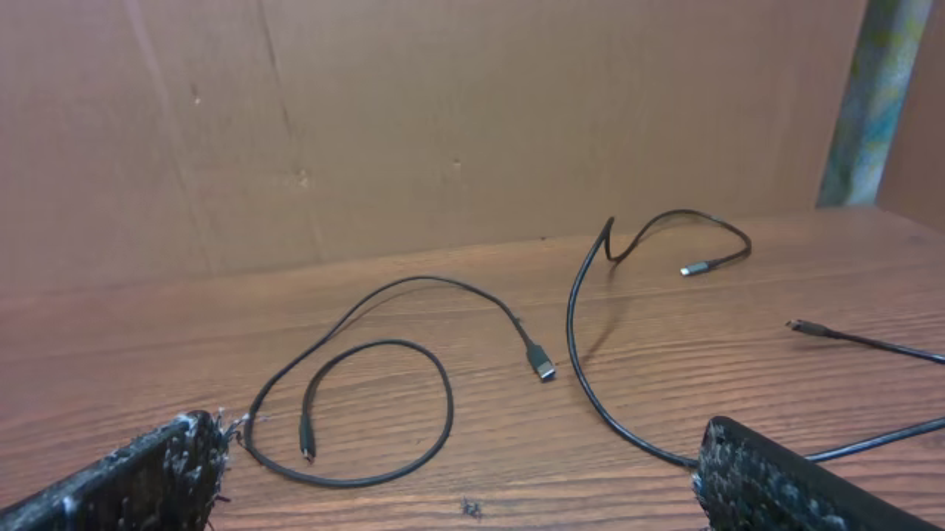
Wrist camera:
How far is the small plug seen at (539, 360) beyond where the jaws currently end, along the gripper axis? Roughly is fine. Tell me briefly.
About 25 centimetres, forward only.

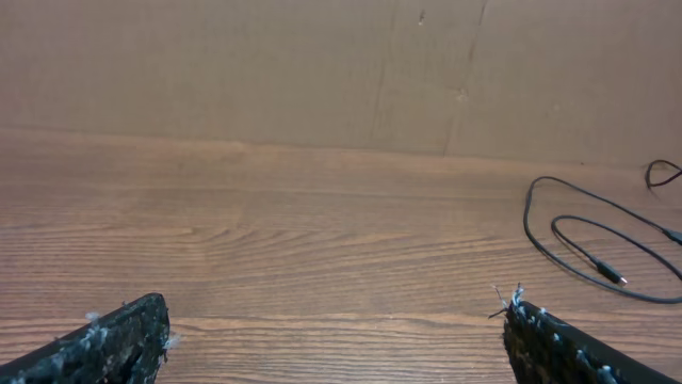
How far is the small plug seen at (607, 271) beyond where the jaws currently end, along the gripper axis? Roughly is fine. Tell me briefly.
About 24 centimetres, forward only.

